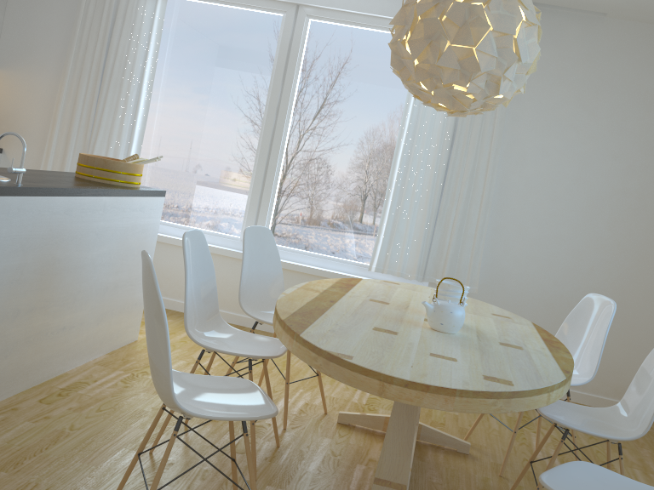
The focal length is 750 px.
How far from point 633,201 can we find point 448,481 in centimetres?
274

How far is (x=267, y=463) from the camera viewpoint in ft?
10.7

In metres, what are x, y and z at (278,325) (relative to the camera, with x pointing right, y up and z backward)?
(-0.17, -0.28, -2.66)

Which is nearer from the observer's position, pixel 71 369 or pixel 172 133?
pixel 71 369

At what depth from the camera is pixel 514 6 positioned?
2.85 m

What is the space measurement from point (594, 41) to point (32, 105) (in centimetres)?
428

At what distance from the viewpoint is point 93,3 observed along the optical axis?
5.73 metres

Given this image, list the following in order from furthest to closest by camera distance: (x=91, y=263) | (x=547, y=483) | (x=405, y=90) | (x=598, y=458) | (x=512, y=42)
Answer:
1. (x=405, y=90)
2. (x=598, y=458)
3. (x=91, y=263)
4. (x=512, y=42)
5. (x=547, y=483)

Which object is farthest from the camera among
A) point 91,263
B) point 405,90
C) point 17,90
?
point 17,90

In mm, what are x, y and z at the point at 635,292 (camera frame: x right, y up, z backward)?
(2148, -327, -5248)

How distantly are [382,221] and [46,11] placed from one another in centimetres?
313

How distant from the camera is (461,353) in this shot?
262cm

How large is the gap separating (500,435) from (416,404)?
7.63 ft

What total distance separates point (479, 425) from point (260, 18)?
3349 mm

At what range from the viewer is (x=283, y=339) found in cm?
254

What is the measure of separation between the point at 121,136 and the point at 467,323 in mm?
3456

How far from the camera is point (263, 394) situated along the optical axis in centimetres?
260

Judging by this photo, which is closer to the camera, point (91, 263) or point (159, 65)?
point (91, 263)

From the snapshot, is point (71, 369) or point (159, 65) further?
point (159, 65)

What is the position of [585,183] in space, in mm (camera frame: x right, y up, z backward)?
(1820, 434, -5259)

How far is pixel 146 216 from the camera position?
448cm

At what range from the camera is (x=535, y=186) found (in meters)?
5.32

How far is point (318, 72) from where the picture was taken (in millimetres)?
5617
